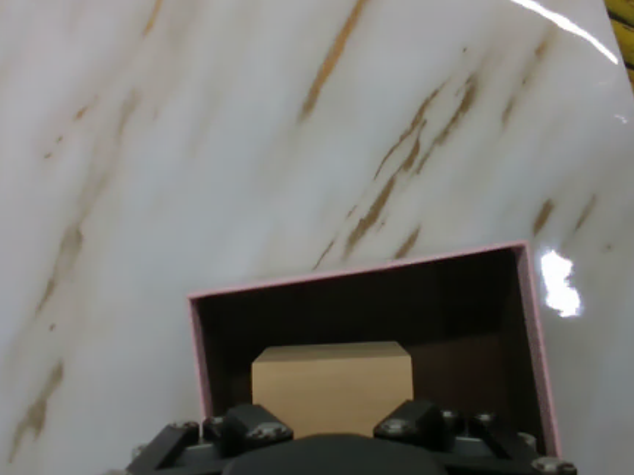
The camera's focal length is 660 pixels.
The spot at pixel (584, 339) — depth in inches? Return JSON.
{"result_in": 13.4}
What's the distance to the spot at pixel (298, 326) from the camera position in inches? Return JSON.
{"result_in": 13.4}
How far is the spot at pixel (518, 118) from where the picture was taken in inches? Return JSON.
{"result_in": 13.6}
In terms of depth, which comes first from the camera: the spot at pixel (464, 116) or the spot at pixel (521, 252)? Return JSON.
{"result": "spot at pixel (521, 252)"}
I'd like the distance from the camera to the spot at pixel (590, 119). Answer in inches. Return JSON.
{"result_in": 13.5}
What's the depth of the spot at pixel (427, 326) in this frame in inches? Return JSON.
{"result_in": 13.4}
